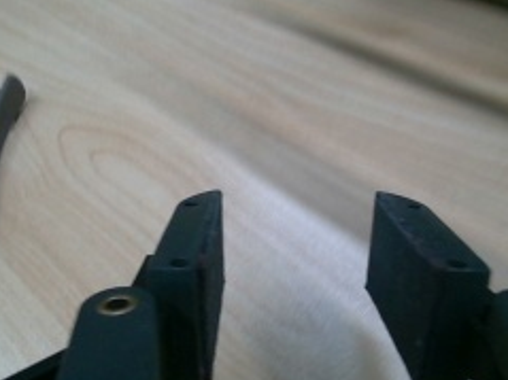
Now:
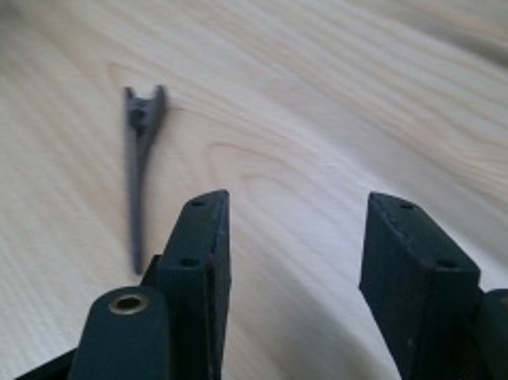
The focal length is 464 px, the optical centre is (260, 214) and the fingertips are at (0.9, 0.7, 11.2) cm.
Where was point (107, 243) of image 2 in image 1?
out of view
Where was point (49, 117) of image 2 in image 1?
out of view
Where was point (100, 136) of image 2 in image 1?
out of view
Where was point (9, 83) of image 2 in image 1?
out of view
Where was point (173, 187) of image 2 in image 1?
[24, 167]
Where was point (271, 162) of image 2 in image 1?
[118, 139]
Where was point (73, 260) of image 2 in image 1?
out of view
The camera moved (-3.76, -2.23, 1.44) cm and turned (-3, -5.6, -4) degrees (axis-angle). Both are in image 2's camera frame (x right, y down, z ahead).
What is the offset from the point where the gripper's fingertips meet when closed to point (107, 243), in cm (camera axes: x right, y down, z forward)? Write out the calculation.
Same point in image 1: out of view, so can't triangulate
Estimated depth ≈ 15.1 cm
Right of the camera = (x − centre x) × depth / focal length = (107 − 260) × 15.1 / 464 = -5.0 cm
Down from the camera = (y − centre y) × depth / focal length = (243 − 214) × 15.1 / 464 = 0.9 cm
Offset = (right, down, depth) − fingertips = (-5.0, 0.9, 15.1) − (0.9, 0.7, 11.2) = (-5.9, 0.2, 3.9) cm
Is that point where the fingertips would close? no
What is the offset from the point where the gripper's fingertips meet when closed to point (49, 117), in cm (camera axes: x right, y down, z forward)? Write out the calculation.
Same point in image 1: out of view, so can't triangulate
Estimated depth ≈ 19.3 cm
Right of the camera = (x − centre x) × depth / focal length = (49 − 260) × 19.3 / 464 = -8.8 cm
Down from the camera = (y − centre y) × depth / focal length = (117 − 214) × 19.3 / 464 = -4.0 cm
Offset = (right, down, depth) − fingertips = (-8.8, -4.0, 19.3) − (0.9, 0.7, 11.2) = (-9.7, -4.7, 8.1) cm
Is that point where the fingertips would close? no
